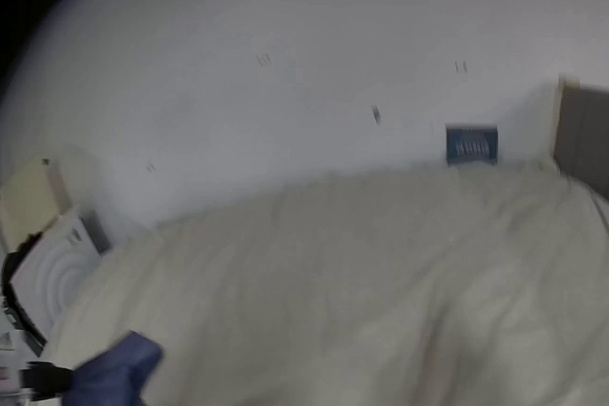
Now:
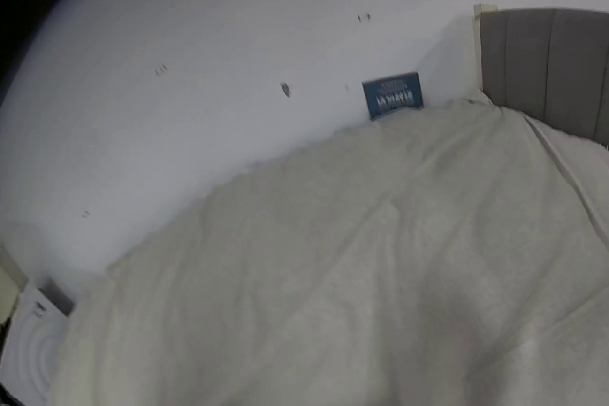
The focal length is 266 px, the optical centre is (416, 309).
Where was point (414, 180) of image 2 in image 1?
[489, 230]
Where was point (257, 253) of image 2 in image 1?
[332, 258]
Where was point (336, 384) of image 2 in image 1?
[400, 393]
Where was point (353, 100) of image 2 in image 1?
[434, 139]
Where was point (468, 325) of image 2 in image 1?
[526, 366]
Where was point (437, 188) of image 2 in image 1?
[509, 242]
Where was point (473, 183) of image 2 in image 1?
[541, 244]
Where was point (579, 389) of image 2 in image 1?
out of view
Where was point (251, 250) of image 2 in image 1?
[325, 254]
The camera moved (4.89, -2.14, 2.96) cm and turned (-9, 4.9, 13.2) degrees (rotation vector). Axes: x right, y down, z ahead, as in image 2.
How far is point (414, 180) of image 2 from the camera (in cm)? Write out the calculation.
Match in image 1: (489, 230)
Lens distortion: too large to triangulate
Depth ≈ 37.1 cm
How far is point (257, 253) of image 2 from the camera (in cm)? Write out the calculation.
Match in image 1: (332, 258)
Lens distortion: too large to triangulate
Depth ≈ 35.3 cm
